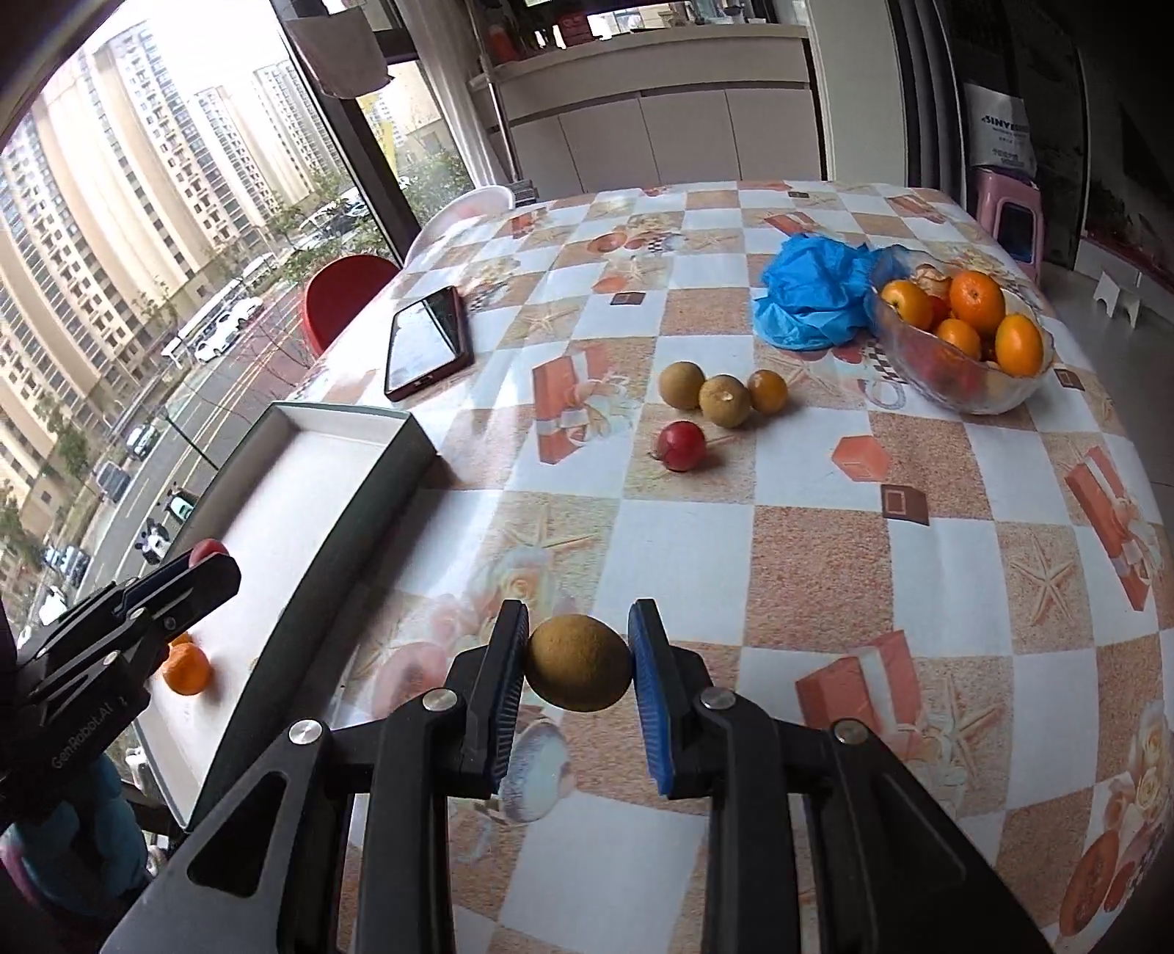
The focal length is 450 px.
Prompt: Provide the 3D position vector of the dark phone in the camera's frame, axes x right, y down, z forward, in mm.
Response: (-125, -137, 357)

